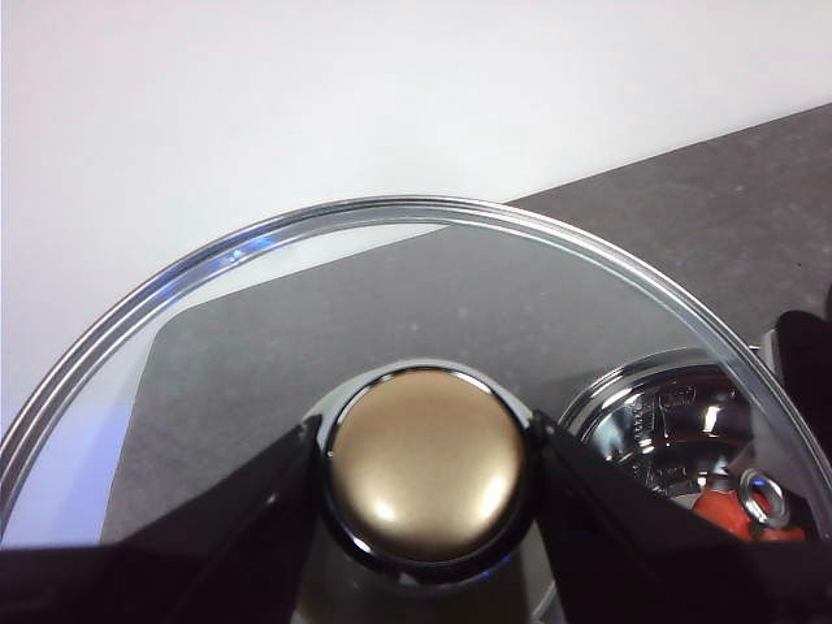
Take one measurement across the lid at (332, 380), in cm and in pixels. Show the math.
Physical span ≈ 20.2 cm
Endpoints: (44, 380), (774, 380)
Span in the image = 774 − 44 = 730 px
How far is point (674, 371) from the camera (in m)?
0.431
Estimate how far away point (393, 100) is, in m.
0.720
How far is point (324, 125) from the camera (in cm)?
72.5
